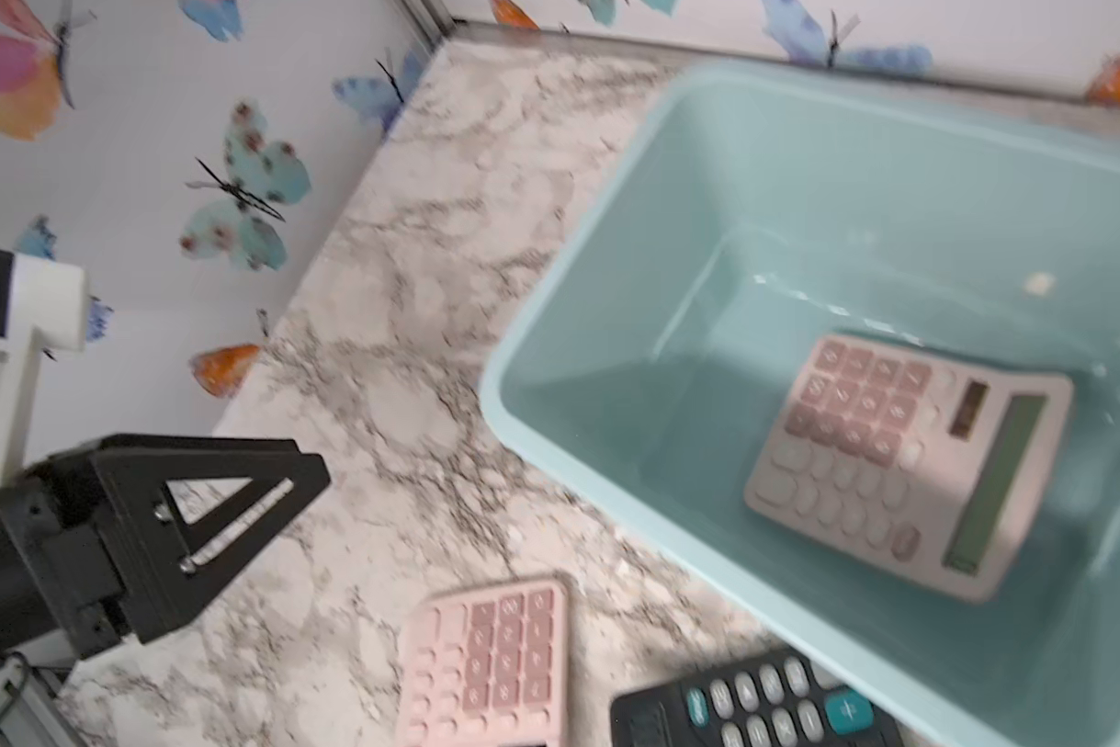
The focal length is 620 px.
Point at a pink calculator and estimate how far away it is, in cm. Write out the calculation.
Position in the image: (910, 461)
Endpoints: (788, 396), (1041, 500)
Size in the image = sqrt((1041 - 788)^2 + (500 - 396)^2) = 274 px
True size: about 14.3 cm
Depth = focal length * true size / size in the image = 620 * 14.3 / 274 = 32.4 cm
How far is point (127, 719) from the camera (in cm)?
51.2
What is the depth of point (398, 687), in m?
0.43
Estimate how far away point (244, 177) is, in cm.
57.4
